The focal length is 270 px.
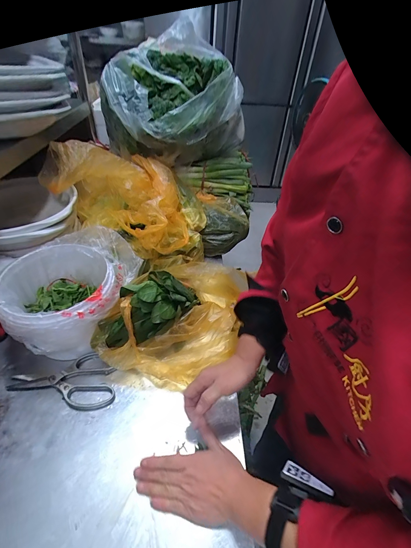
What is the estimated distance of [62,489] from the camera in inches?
16.13

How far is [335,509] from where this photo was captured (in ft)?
0.957

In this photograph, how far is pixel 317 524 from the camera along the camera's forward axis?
0.919 ft

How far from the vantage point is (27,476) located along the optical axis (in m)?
0.417

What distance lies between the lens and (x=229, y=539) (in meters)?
0.365

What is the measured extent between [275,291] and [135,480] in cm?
36.9

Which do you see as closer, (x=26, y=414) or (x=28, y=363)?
(x=26, y=414)

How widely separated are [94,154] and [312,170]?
0.729 m

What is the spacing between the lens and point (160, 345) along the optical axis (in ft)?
1.798

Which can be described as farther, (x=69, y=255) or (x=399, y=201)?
(x=69, y=255)

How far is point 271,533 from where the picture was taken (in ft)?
0.989

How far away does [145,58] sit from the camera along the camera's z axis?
926mm

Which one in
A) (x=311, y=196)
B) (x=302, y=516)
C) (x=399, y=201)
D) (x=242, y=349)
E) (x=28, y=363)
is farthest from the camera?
(x=28, y=363)

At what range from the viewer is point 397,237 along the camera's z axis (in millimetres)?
160

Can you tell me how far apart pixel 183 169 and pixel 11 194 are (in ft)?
1.768

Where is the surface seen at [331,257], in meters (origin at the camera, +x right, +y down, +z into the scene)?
(0.106, -0.014, 0.227)

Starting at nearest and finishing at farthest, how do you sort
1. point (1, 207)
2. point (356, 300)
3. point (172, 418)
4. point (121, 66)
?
point (356, 300), point (172, 418), point (1, 207), point (121, 66)

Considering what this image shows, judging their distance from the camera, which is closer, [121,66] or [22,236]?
[22,236]

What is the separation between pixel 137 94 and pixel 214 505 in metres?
1.021

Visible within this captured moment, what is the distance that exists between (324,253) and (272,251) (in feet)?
0.729

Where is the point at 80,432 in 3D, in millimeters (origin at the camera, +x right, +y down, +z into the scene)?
(-218, 275, 467)

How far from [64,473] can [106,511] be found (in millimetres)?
91

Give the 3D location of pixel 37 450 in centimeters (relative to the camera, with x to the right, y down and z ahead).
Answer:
(-27.7, 29.2, 44.3)
